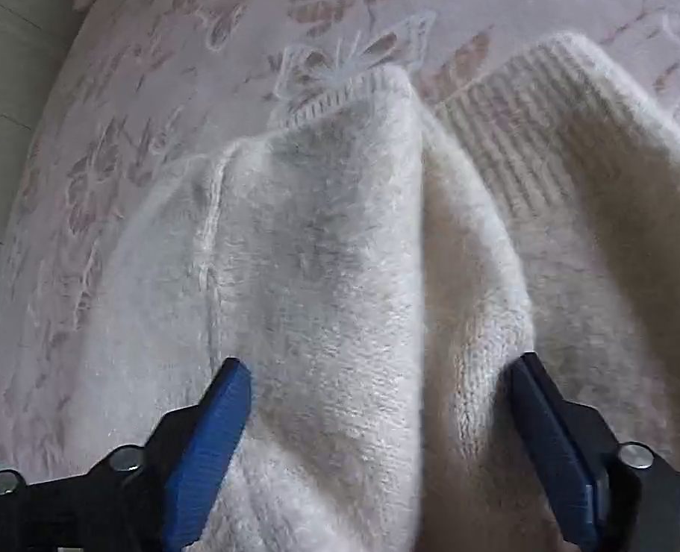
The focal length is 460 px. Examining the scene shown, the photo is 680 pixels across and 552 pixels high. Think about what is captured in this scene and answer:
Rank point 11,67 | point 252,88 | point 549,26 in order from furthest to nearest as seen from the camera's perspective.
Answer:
point 11,67, point 252,88, point 549,26

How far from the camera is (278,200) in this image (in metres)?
0.160

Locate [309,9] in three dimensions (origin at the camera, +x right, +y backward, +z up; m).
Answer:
(-0.024, -0.278, 0.181)

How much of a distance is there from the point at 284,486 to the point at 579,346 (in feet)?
0.292

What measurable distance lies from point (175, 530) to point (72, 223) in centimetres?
44.7

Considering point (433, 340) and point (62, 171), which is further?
point (62, 171)

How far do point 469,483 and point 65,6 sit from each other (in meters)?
1.944

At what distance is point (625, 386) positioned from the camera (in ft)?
0.341

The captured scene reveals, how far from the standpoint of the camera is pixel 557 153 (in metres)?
0.129

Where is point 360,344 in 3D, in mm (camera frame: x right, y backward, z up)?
(6, -124, -18)

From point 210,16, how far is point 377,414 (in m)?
0.402

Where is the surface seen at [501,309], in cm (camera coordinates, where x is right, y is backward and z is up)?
(4.4, -12.1, -1.0)

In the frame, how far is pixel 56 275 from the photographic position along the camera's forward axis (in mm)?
411

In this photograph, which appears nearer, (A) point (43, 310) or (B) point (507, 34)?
(B) point (507, 34)

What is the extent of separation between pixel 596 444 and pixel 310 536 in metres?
0.074

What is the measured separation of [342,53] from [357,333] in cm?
18.6

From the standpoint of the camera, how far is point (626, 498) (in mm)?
64

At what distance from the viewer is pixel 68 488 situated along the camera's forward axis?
7.2 cm

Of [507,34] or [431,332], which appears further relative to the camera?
[507,34]

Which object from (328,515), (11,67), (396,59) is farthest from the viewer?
(11,67)

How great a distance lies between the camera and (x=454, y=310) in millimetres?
129

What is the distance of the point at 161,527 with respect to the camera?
0.066 meters

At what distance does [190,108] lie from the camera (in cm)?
32.9
